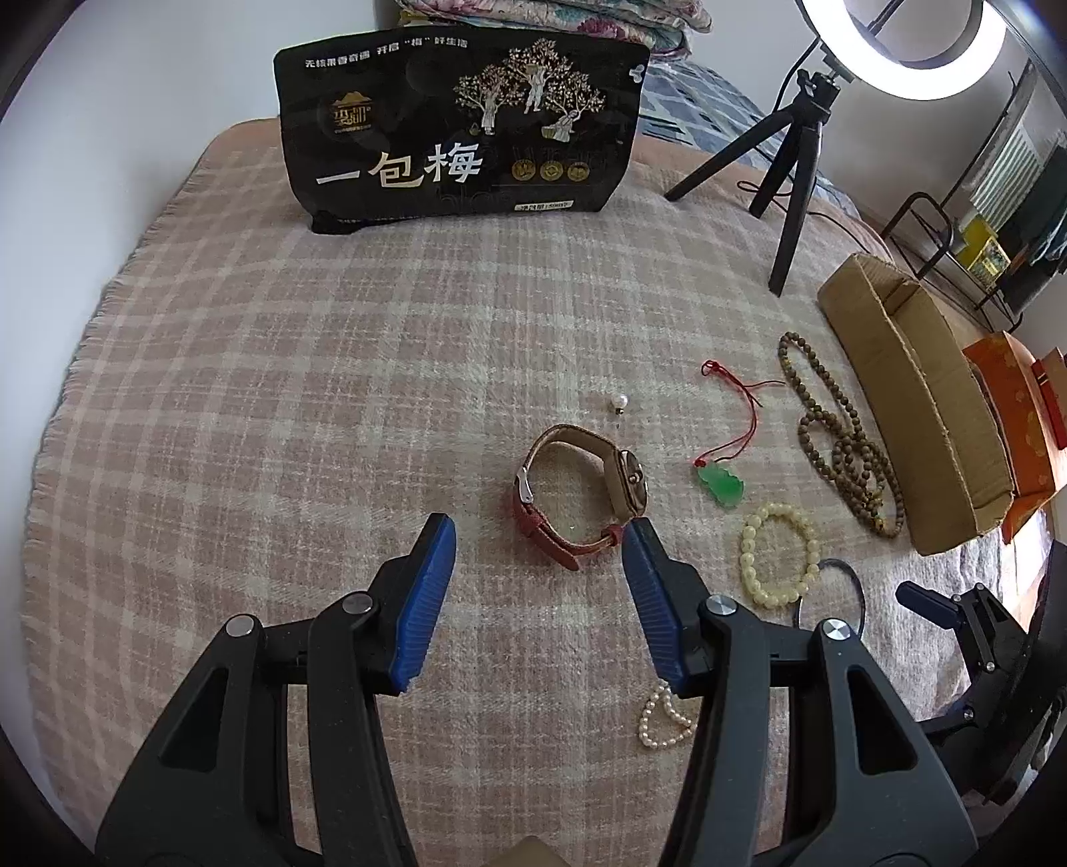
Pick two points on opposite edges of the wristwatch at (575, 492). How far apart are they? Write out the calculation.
Actual size ≈ 5.7 cm
Opposite edges: (535, 543), (615, 444)
Size in pixels = √((615 − 535)² + (543 − 444)²) = 127 px
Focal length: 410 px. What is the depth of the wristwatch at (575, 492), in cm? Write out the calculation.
Depth = focal length × actual size / size in pixels = 410 × 5.7 / 127 = 18.4 cm
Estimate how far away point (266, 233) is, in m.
0.238
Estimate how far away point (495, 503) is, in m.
0.183
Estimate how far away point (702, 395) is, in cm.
22.9
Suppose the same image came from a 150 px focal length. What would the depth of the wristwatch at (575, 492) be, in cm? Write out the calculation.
Depth = focal length × actual size / size in pixels = 150 × 5.7 / 127 = 6.7 cm
